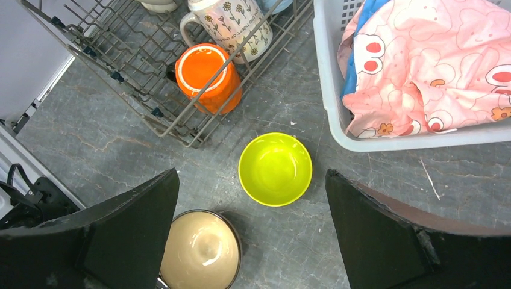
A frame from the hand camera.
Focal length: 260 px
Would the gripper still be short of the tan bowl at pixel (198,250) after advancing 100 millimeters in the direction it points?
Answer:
no
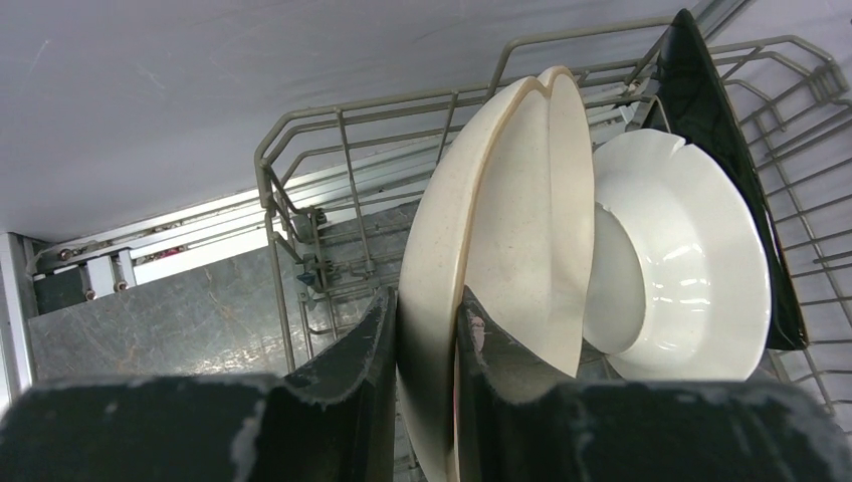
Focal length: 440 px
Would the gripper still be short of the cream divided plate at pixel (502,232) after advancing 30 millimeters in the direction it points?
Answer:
yes
